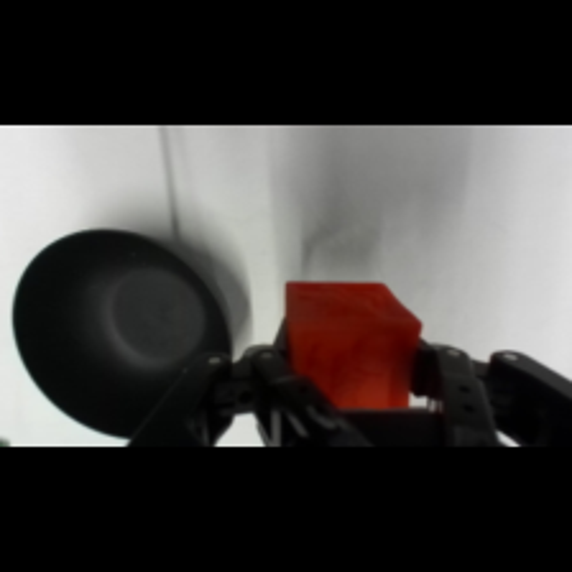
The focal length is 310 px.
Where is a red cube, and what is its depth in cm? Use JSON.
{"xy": [348, 343], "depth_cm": 12.2}
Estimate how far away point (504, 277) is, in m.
0.257
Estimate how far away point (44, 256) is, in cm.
22.3
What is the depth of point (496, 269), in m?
0.256
